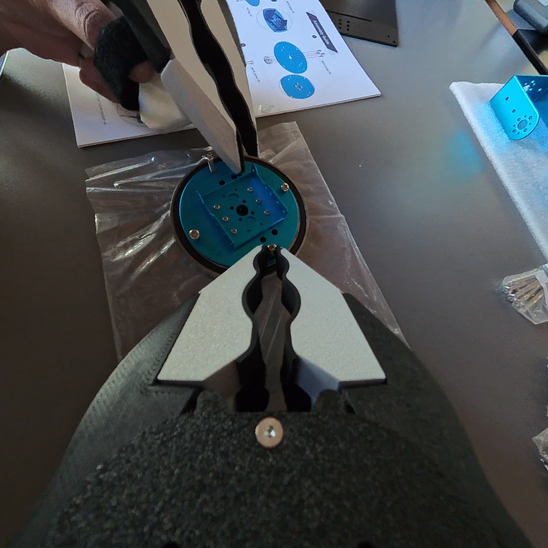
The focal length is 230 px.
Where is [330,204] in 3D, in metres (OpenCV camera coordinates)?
(0.046, -0.057, 0.189)

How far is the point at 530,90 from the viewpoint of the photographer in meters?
0.243

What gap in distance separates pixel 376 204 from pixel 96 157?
0.747ft

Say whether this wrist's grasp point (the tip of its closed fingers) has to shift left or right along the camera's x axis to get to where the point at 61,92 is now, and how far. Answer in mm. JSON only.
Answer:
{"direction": "left", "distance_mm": 180}

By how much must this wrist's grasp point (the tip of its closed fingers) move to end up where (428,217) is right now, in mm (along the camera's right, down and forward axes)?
(132, -33, 43)

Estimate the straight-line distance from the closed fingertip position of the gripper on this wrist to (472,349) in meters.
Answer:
0.155

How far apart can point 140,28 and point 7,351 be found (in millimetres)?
186

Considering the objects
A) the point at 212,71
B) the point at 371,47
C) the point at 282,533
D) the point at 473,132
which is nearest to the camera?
the point at 282,533

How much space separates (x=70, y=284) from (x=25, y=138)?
0.131 metres

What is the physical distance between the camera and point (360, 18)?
11.20 inches

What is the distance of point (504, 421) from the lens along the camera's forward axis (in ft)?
0.481

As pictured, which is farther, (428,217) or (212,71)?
(428,217)

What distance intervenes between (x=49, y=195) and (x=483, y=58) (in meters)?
0.489

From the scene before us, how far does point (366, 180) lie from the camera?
0.661ft

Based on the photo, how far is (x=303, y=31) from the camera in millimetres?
262

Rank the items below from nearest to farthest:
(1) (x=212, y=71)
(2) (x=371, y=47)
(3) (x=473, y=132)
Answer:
(1) (x=212, y=71) < (3) (x=473, y=132) < (2) (x=371, y=47)

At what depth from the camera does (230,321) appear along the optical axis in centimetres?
8.3

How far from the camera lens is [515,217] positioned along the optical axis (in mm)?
205

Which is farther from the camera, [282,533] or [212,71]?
[212,71]

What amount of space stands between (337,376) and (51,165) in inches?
9.46

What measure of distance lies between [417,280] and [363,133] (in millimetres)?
149

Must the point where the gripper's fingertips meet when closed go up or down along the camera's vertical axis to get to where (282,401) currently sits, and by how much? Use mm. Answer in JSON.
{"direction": "down", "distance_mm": 91}

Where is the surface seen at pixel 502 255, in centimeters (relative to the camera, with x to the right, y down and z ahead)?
(18.9, -1.6, 19.0)

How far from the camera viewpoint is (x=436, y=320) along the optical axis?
0.541 feet

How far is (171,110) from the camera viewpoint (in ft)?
0.484

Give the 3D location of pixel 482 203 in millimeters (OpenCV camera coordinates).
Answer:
(187, -63, 207)

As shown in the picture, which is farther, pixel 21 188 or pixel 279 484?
pixel 21 188
